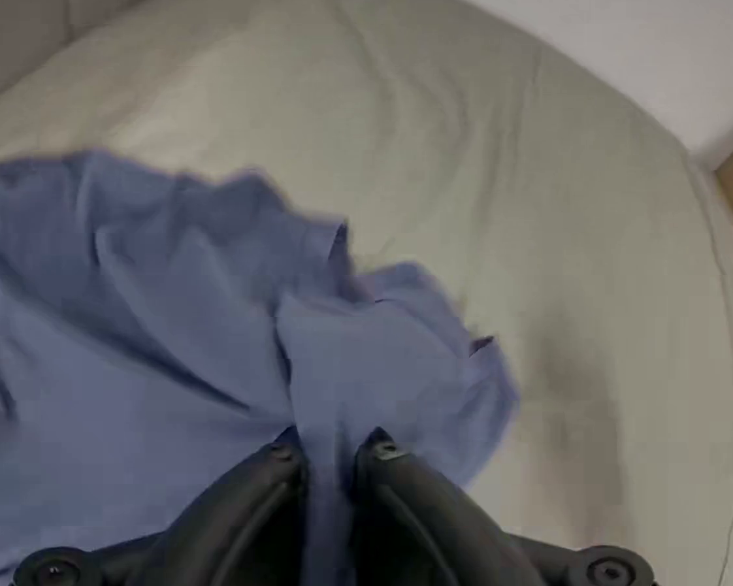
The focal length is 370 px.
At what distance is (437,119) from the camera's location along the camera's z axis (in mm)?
373

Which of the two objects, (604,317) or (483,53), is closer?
(604,317)

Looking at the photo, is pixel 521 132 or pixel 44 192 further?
pixel 521 132

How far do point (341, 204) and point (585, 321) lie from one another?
239mm

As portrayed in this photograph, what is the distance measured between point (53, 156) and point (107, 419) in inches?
9.07

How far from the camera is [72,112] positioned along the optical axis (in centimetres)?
25.0

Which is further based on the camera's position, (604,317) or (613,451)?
(604,317)

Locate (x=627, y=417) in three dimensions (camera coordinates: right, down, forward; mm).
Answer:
(233, 112, 269)

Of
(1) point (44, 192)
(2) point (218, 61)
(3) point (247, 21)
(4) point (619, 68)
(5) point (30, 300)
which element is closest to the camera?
(5) point (30, 300)

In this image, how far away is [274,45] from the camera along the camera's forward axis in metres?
0.37

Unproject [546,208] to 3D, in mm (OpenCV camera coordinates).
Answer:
(191, -87, 359)

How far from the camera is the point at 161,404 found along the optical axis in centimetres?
16.4

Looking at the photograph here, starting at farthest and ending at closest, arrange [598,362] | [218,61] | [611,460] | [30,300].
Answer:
1. [218,61]
2. [598,362]
3. [611,460]
4. [30,300]

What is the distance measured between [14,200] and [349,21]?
1.623 ft

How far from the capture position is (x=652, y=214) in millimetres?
457

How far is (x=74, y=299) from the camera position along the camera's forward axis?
0.575 feet

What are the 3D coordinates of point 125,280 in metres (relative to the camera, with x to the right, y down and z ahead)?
(-0.137, -0.006, 0.182)

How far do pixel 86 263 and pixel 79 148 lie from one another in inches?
5.29

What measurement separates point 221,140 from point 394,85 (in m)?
0.22

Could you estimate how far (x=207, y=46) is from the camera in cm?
34.2

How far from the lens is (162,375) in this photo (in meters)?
0.17

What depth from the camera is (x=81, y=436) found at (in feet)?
0.48

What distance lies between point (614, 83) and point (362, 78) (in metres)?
0.85
